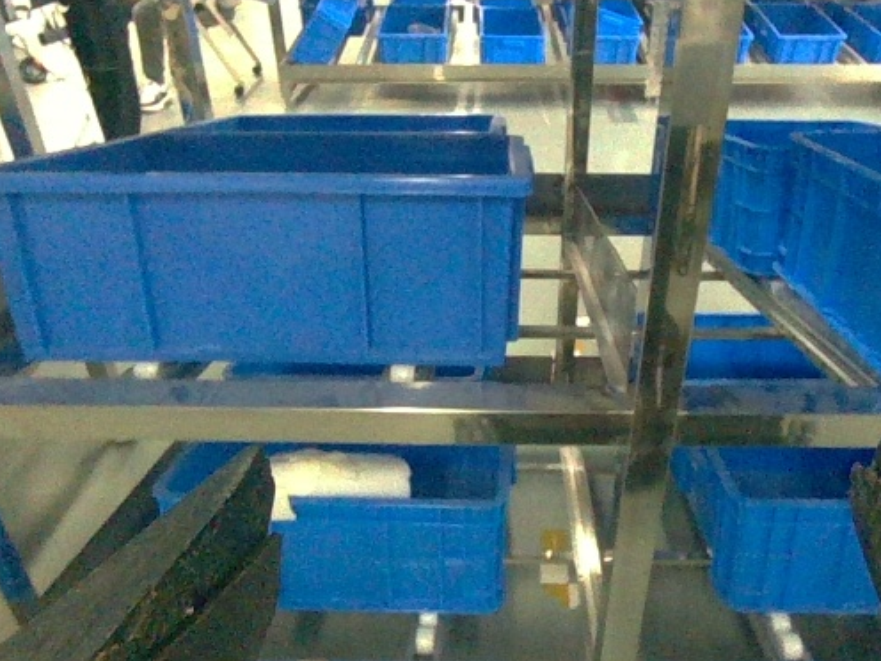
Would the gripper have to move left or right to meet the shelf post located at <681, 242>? right
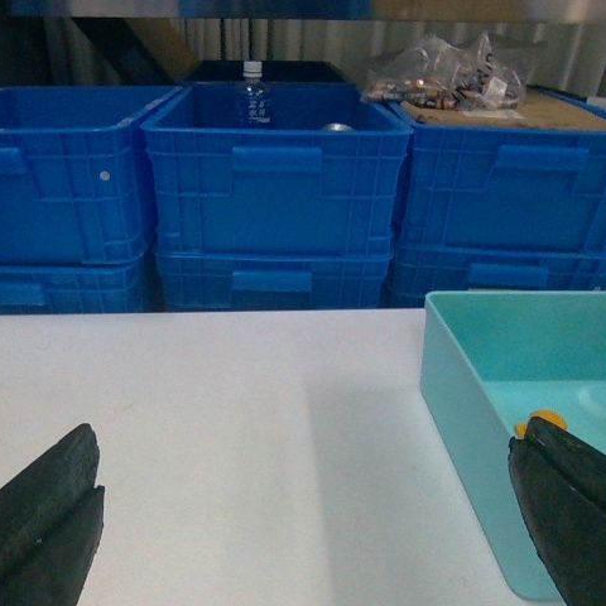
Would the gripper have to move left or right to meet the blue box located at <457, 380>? right
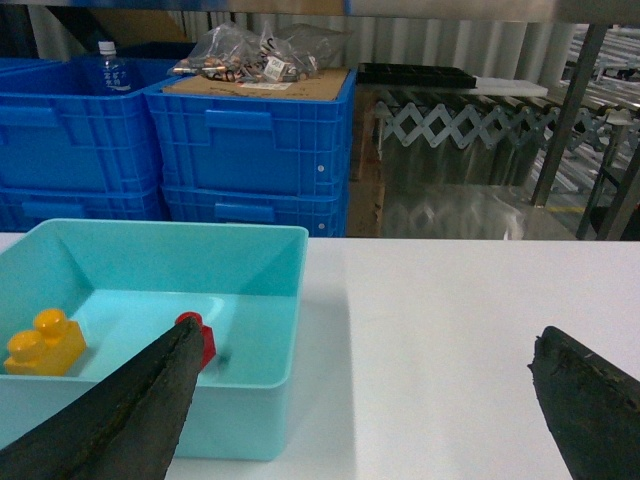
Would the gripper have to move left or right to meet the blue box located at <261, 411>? left
